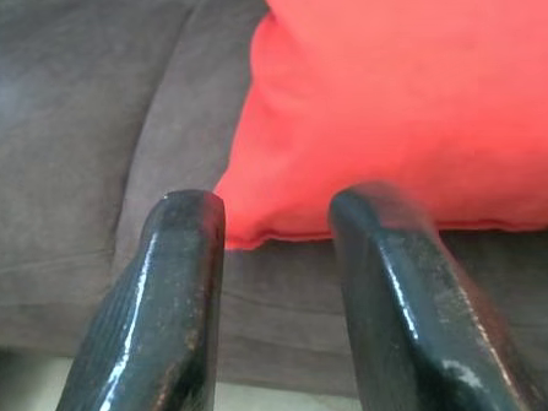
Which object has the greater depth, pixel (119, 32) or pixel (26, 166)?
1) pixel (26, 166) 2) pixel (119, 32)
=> 2)
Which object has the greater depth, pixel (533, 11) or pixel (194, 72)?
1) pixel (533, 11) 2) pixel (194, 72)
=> 2)
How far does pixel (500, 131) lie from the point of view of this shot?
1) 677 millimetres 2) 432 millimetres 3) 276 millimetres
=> 3)
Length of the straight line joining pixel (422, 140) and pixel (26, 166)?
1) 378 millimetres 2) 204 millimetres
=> 1)
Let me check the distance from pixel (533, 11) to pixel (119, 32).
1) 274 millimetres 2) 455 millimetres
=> 2)
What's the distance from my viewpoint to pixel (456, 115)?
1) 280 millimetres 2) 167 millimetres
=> 1)
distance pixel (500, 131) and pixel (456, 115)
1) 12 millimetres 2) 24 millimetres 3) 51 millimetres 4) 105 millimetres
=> 2)
